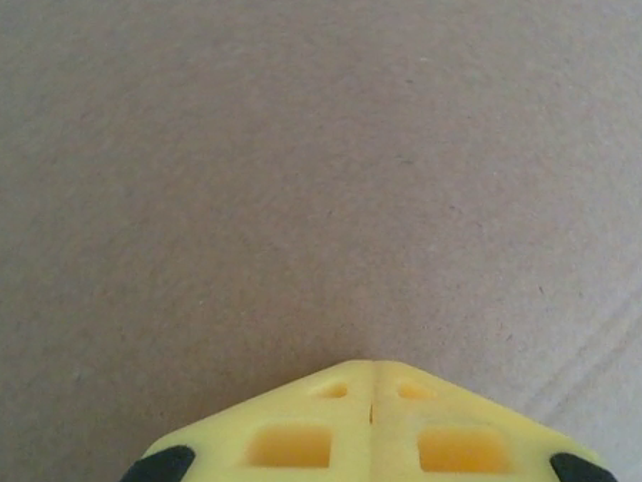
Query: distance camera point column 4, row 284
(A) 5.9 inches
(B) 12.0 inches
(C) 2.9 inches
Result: C
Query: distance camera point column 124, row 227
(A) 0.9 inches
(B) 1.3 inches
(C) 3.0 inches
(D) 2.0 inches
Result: C
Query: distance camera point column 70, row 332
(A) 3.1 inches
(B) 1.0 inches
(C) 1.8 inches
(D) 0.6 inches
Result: A
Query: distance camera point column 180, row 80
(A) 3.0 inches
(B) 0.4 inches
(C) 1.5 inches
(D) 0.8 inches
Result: A
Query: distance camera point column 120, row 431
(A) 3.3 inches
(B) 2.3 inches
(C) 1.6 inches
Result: A
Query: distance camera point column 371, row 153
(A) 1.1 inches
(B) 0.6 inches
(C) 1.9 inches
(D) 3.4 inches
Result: D
